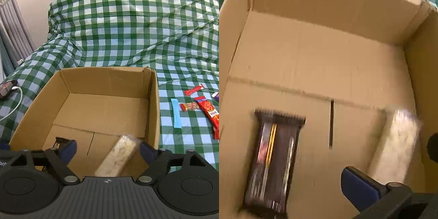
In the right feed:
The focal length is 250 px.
Where along the depth axis is point x=254, y=203, counting from the camera?
(A) 214 mm (B) 127 mm
(A) 214 mm
checking depth order, point x=258, y=20 or point x=379, y=206 nearer the camera?
(A) point x=379, y=206 (B) point x=258, y=20
(A) point x=379, y=206
what is distance of point x=395, y=44 to the camera
(A) 217 mm (B) 750 mm (C) 1392 mm (D) 404 mm
(D) 404 mm
Looking at this photo, what's the depth of point x=228, y=163?
(A) 489 mm (B) 55 mm (C) 236 mm (D) 114 mm
(C) 236 mm
How far is point x=317, y=74 from where the picture was taken?
(A) 330 mm (B) 215 mm
(A) 330 mm
Range to point x=329, y=28?
(A) 378 mm (B) 202 mm (C) 708 mm (D) 1324 mm
(A) 378 mm
